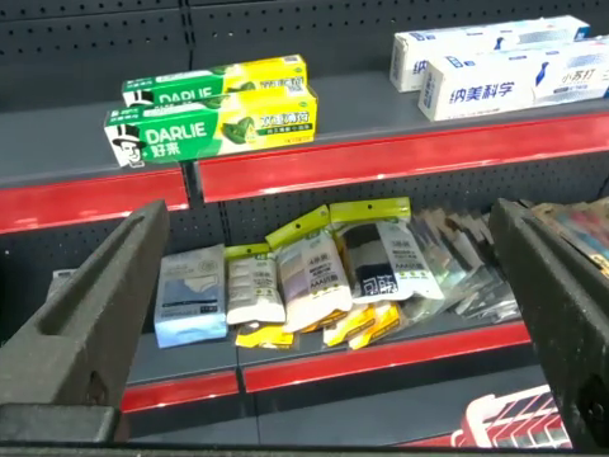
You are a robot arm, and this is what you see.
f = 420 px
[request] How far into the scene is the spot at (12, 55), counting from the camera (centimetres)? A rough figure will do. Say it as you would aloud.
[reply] Fifty-seven centimetres.
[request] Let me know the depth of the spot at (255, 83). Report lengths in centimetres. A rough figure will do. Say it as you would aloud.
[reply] Forty-two centimetres.
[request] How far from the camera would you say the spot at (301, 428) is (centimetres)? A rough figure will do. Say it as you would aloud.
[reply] Ninety-nine centimetres.
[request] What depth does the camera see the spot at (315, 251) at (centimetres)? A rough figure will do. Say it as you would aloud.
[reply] Seventy-five centimetres.
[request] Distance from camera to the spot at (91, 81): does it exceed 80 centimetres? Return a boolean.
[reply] False
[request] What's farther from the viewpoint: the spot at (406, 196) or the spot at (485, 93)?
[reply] The spot at (406, 196).
